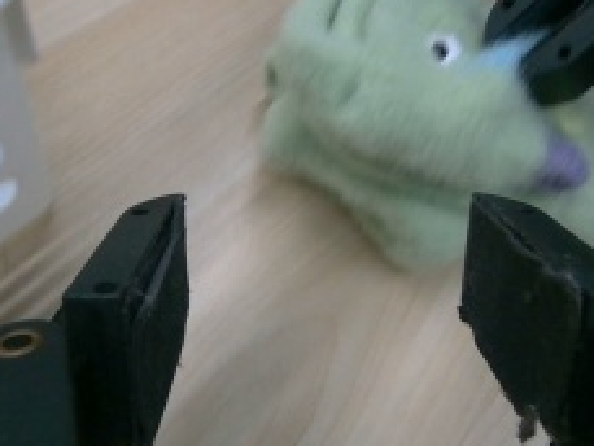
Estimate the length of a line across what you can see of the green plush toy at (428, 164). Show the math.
True span ~ 6.5 cm
Opposite edges: (371, 237), (528, 38)
Span in pixels = sqrt((528 - 371)**2 + (237 - 38)**2) = 253 px
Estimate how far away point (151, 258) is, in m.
0.08
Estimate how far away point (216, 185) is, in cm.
16.9
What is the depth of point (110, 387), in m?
0.07
